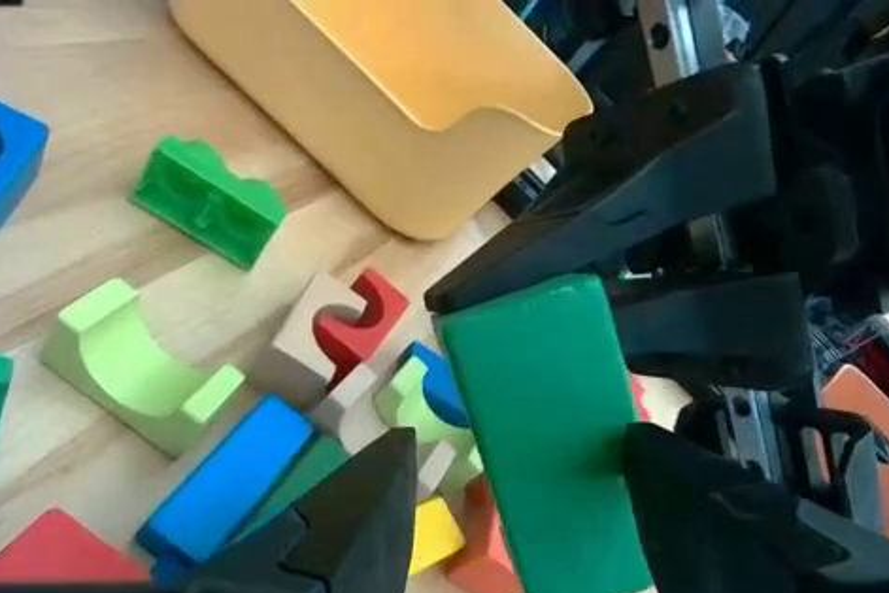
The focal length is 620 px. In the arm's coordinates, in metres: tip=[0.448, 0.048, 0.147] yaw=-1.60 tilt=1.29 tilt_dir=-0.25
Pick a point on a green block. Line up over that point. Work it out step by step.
Green block: pixel (533, 342)
Going straight down, the gripper lands at: (507, 452)
Error right in the image ≈ -0.004 m
Error up in the image ≈ 0.014 m
Image right, in the arm's axes = (cos(yaw), sin(yaw)) = (cos(-1.60), sin(-1.60)) = (-0.029, -1.000)
Image up, in the arm's axes = (-sin(yaw), cos(yaw)) = (1.000, -0.029)
Move = error right · image right + error up · image up = -0.004 · (-0.029, -1.000) + 0.014 · (1.000, -0.029) = (0.014, 0.004) m
Target = tip + move = (0.448, 0.048) + (0.014, 0.004) = (0.462, 0.052) m
Length of the move = √(0.014² + 0.004²) = 0.015 m
Already lined up (within 0.02 m)? 0.015 < 0.02, so yes
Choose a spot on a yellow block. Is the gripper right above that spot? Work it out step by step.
Yellow block: pixel (436, 529)
Going straight down, the gripper lands at: (507, 452)
Error right in the image ≈ 0.077 m, ignoring height (the point only appears left of the landing spot because of the viewpoint)
Error up in the image ≈ 0.078 m, ignoring height (the point only appears below the landing spot because of the viewpoint)
Image right, in the arm's axes = (cos(yaw), sin(yaw)) = (cos(-1.60), sin(-1.60)) = (-0.029, -1.000)
Image up, in the arm's axes = (-sin(yaw), cos(yaw)) = (1.000, -0.029)
Move = error right · image right + error up · image up = 0.077 · (-0.029, -1.000) + 0.078 · (1.000, -0.029) = (0.076, -0.079) m
Target = tip + move = (0.448, 0.048) + (0.076, -0.079) = (0.524, -0.031) m
Length of the move = √(0.076² + (-0.079)²) = 0.110 m
Lined up (within 0.02 m)? 0.110 ≥ 0.02, so no
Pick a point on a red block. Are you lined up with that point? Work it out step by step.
Red block: pixel (55, 554)
Going straight down, the gripper lands at: (507, 452)
Error right in the image ≈ -0.056 m
Error up in the image ≈ 0.002 m
Image right, in the arm's axes = (cos(yaw), sin(yaw)) = (cos(-1.60), sin(-1.60)) = (-0.029, -1.000)
Image up, in the arm's axes = (-sin(yaw), cos(yaw)) = (1.000, -0.029)
Move = error right · image right + error up · image up = -0.056 · (-0.029, -1.000) + 0.002 · (1.000, -0.029) = (0.004, 0.056) m
Target = tip + move = (0.448, 0.048) + (0.004, 0.056) = (0.452, 0.104) m
Length of the move = √(0.004² + 0.056²) = 0.056 m
Lined up (within 0.02 m)? 0.056 ≥ 0.02, so no
